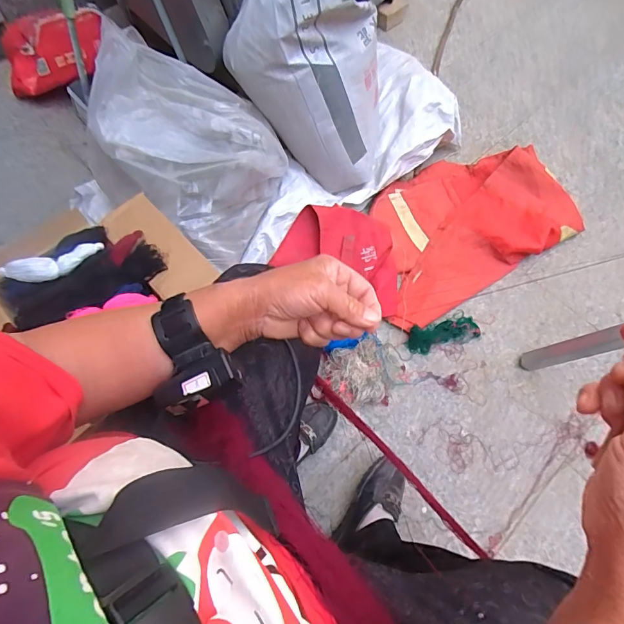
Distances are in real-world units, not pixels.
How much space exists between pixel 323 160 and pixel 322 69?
0.683 feet

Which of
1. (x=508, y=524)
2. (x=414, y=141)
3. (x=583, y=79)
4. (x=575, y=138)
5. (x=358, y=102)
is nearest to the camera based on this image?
(x=508, y=524)

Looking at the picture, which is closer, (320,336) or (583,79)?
(320,336)

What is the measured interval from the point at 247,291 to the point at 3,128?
1171mm

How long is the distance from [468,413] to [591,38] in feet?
4.883

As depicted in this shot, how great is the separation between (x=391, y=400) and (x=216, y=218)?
1.715 ft

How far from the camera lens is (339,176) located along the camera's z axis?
1015 millimetres

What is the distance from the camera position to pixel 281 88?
2.737 ft

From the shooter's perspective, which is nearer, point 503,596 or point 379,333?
point 503,596

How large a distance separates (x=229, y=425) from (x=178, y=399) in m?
0.084

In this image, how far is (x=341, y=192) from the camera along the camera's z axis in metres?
1.049

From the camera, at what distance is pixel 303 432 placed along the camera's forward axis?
2.590 feet

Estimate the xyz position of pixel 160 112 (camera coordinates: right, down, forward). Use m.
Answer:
(-0.282, -0.375, 0.797)

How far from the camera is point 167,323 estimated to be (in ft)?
1.149

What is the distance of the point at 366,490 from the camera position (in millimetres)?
747

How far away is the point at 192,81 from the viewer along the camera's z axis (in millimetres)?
829

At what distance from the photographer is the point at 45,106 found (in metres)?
1.152

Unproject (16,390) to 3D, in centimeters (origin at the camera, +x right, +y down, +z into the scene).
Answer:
(-18.6, 4.9, 27.2)

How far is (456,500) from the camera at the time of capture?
0.818 m

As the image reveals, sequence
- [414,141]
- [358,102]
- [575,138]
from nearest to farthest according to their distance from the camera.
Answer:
[358,102]
[414,141]
[575,138]

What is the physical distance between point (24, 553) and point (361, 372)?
2.229 feet

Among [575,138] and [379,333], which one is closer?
[379,333]

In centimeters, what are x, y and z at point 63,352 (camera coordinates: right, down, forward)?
(-19.7, 3.2, 34.2)
